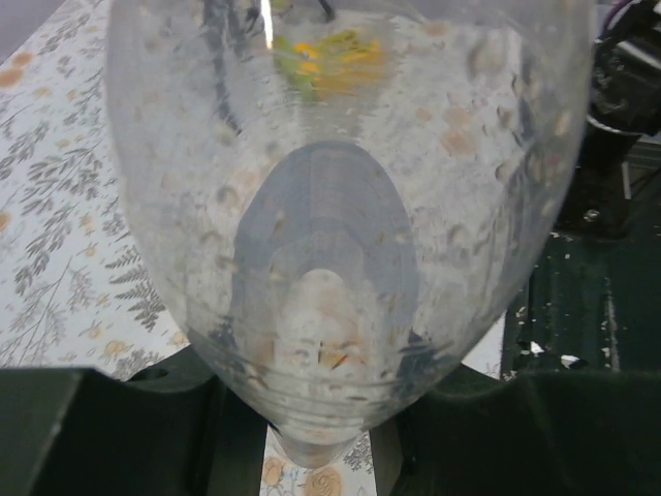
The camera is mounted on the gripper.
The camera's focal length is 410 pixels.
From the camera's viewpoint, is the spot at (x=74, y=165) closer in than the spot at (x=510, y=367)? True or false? false
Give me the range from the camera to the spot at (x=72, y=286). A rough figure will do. about 39cm
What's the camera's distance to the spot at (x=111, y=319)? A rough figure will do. about 37cm
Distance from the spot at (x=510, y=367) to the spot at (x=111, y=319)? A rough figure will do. about 35cm
